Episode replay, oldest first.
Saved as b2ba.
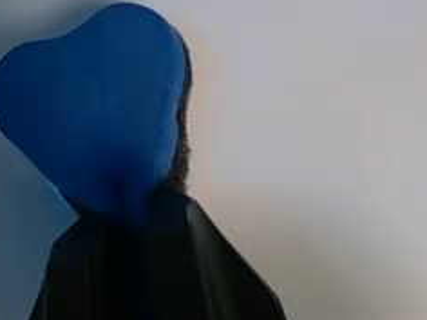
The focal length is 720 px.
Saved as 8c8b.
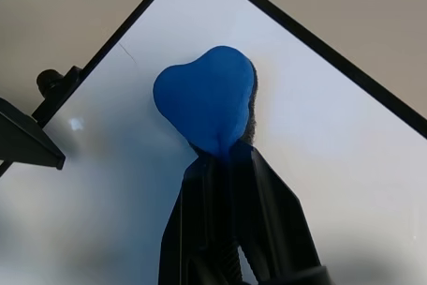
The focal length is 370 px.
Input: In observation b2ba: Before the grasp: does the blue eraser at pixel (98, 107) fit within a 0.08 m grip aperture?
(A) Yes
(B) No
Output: A
